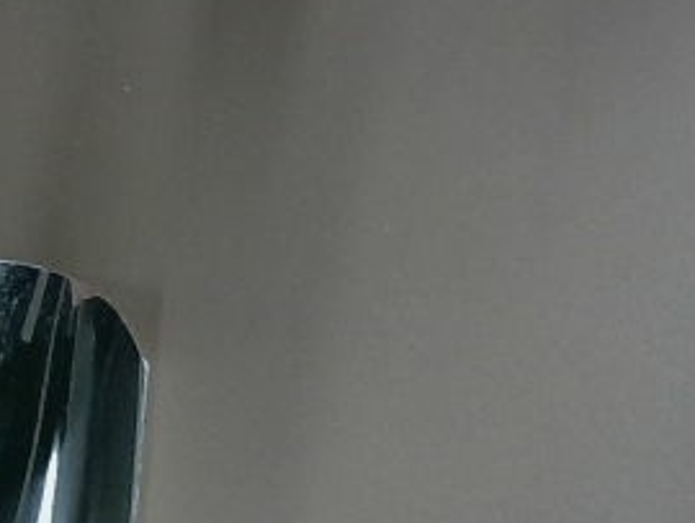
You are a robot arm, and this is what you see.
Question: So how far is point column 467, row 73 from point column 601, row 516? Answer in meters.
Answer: 0.126 m

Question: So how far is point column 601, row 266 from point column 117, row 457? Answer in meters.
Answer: 0.139 m

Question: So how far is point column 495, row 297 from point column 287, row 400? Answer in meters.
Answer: 0.063 m

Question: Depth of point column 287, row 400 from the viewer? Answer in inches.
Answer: 12.6 in

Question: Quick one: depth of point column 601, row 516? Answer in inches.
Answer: 13.0 in

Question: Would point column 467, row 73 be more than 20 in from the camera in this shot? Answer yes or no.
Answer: no

